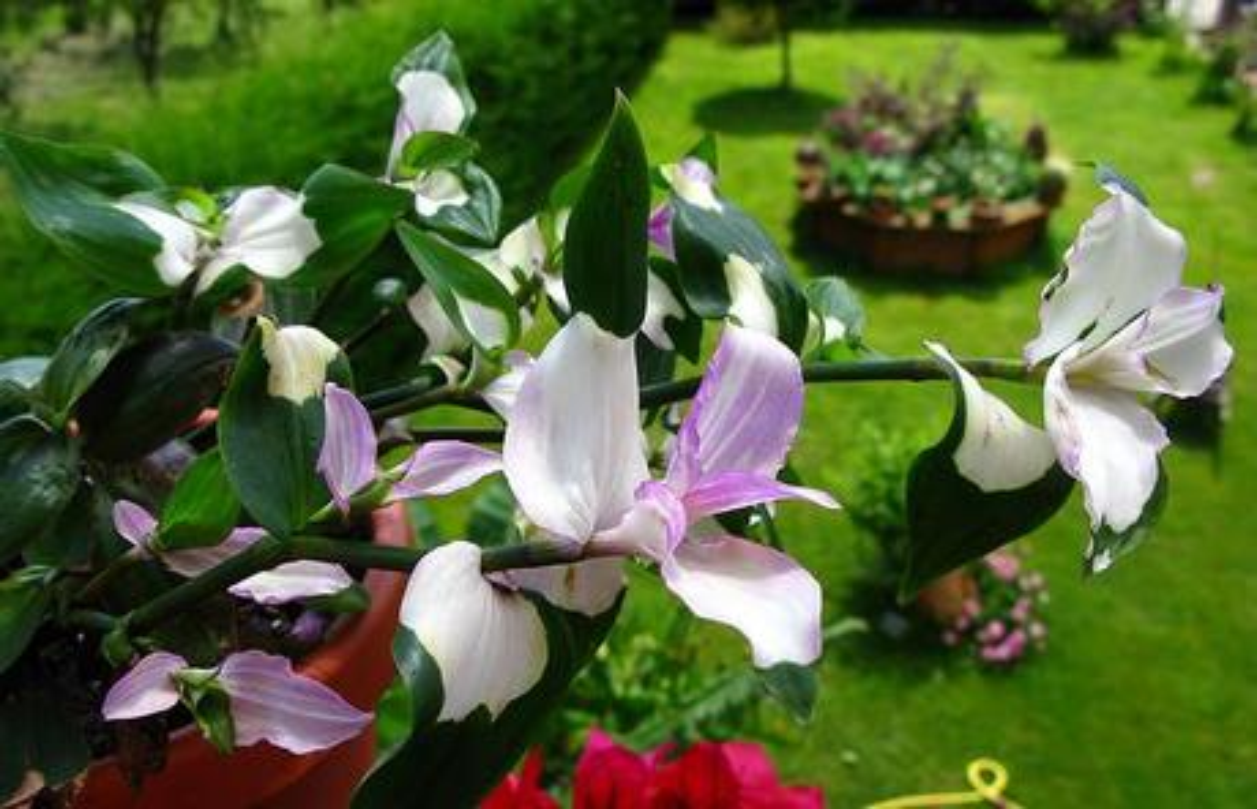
In this image, is the pink-tinged petal at x=577, y=433 narrower than 5 cm? Return a boolean. -> true
How far from the camera would you say the green leaf at x=610, y=230 is in centimeters? Number only. -> 40.0
I'm curious how long the green leaf at x=610, y=230 is. In centimeters, please. Number only. -> 4.1
